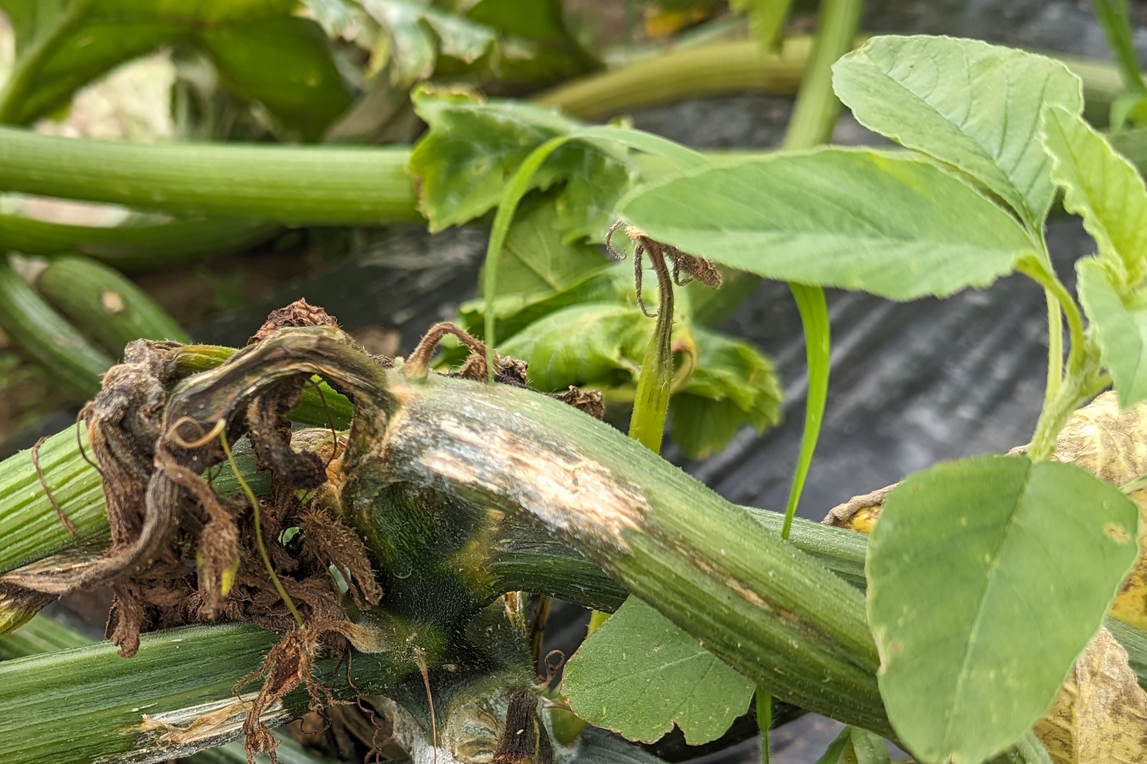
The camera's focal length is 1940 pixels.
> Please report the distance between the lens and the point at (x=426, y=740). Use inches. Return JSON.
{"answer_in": 10.9}
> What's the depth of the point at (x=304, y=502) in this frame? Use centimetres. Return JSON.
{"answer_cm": 24.8}
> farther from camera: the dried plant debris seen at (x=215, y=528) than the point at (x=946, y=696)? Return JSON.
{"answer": true}
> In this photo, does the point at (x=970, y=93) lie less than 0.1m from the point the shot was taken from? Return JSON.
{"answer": false}
